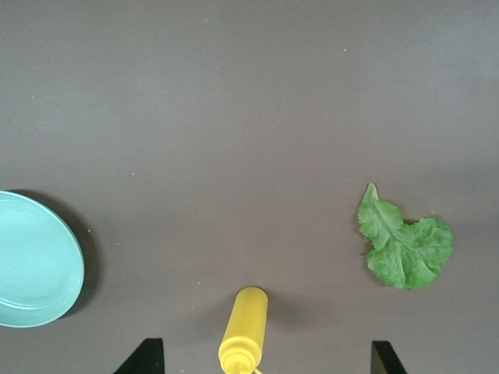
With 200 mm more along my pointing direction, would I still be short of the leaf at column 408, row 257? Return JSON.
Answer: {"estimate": true}
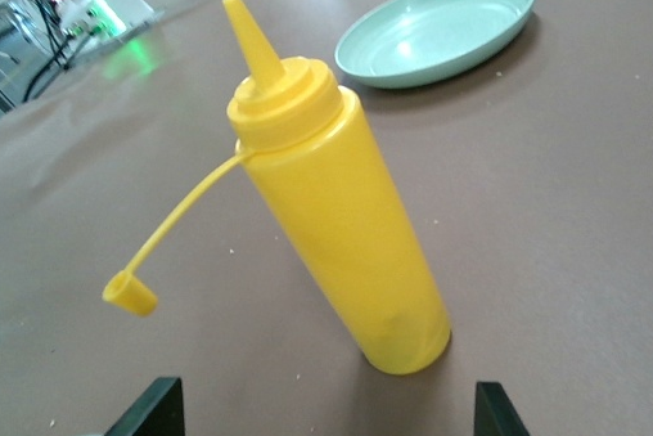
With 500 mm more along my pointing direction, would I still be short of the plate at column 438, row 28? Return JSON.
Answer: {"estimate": false}
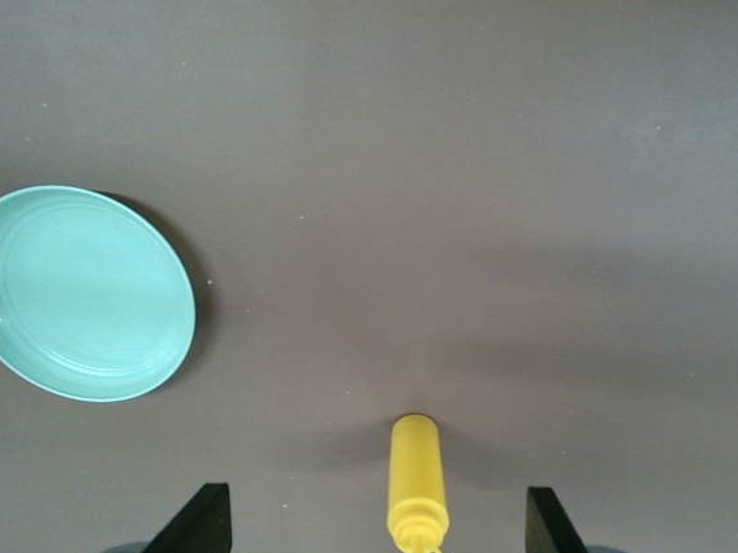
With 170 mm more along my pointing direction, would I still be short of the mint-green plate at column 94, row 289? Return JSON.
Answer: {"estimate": true}
